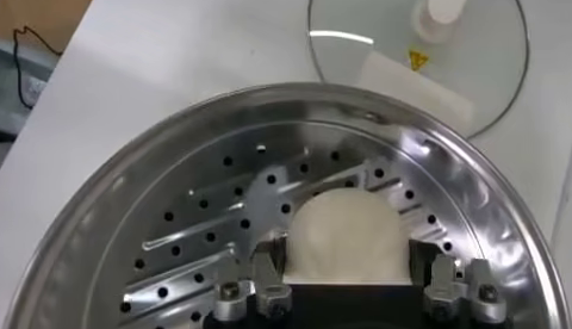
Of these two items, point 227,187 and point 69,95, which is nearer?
point 227,187

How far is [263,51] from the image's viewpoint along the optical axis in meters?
0.454

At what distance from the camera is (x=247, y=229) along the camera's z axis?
0.277 m

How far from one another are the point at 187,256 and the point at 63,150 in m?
0.239

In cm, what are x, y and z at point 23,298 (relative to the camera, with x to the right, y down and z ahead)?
(-12.6, 6.5, 20.3)

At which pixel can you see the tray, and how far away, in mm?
(181, 256), 274 mm

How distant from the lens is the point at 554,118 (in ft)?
1.474

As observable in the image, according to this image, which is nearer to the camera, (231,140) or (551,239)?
(231,140)

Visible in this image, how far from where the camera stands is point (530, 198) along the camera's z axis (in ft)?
1.424

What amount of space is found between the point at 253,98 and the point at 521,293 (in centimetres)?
19.3

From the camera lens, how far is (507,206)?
0.208 meters

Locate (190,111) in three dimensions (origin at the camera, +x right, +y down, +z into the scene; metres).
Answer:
(-0.050, -0.028, 0.211)

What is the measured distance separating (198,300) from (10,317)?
0.102 m

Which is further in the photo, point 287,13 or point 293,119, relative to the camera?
point 287,13

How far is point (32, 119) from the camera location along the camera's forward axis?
0.432 meters

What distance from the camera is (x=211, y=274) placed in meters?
0.273

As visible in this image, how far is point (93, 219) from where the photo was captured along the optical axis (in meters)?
0.225

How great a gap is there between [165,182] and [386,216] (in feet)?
0.489
